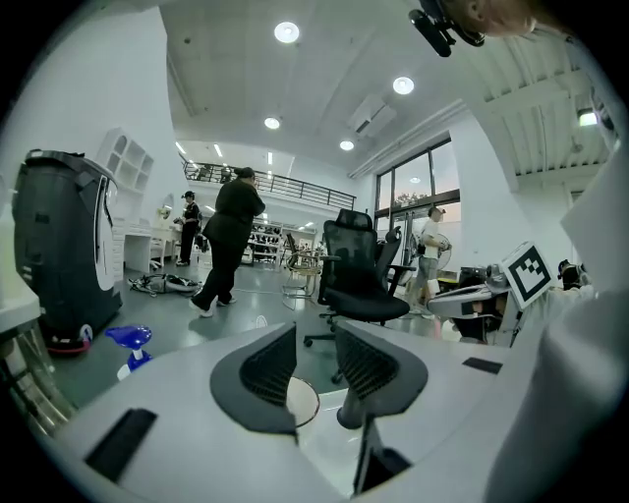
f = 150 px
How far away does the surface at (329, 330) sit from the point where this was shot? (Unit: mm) It's about 1295 mm away.
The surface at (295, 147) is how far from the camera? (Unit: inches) Roughly 210.6 in from the viewpoint.
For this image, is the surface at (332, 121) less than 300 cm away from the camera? No.
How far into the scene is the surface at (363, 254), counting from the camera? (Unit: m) Roughly 1.249 m from the viewpoint.
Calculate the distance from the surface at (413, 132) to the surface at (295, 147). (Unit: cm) Close to 436.5 cm.
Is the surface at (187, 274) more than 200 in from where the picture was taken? No.
